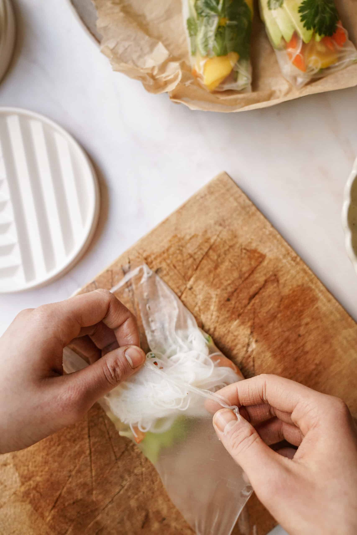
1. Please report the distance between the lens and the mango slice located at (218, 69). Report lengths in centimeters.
39.2 cm.
